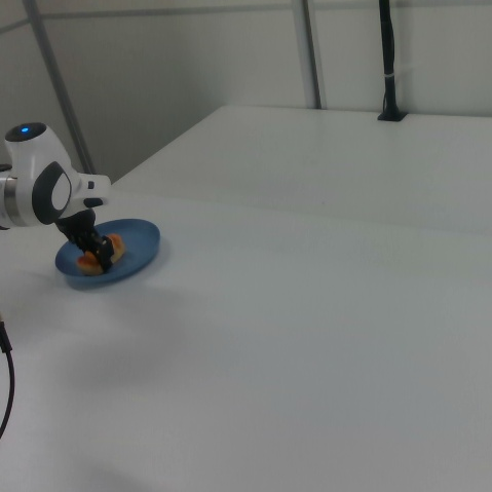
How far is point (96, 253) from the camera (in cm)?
127.7
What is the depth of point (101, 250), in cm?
124.1
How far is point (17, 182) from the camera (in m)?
1.029
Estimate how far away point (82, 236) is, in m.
1.250
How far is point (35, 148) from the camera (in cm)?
105.2
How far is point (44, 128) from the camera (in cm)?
107.4
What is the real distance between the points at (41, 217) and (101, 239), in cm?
20.3
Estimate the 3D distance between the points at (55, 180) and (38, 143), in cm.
6.9
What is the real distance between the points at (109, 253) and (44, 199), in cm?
26.4
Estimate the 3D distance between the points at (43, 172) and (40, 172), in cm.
0.5
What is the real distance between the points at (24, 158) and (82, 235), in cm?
24.2
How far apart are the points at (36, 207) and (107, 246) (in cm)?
23.3
